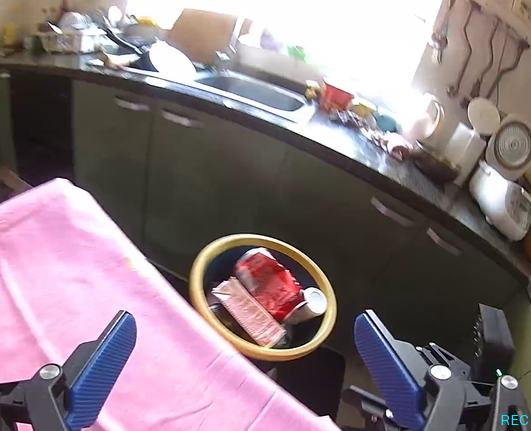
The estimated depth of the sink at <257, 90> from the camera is 102 centimetres.
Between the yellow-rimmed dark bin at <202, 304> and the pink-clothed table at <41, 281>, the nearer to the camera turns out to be the pink-clothed table.
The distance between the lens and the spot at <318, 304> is 43 centimetres.
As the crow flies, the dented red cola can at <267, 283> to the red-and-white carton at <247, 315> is 6 centimetres.
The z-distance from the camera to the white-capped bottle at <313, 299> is 43 centimetres.
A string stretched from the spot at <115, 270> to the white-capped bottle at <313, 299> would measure 30 centimetres.
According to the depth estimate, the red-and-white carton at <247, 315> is 36 centimetres from the camera.
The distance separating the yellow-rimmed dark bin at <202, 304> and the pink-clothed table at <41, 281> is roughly 21 centimetres.
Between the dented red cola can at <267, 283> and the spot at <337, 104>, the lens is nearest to the dented red cola can at <267, 283>.
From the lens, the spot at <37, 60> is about 82 centimetres away.
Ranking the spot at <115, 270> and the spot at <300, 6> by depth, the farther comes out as the spot at <300, 6>.
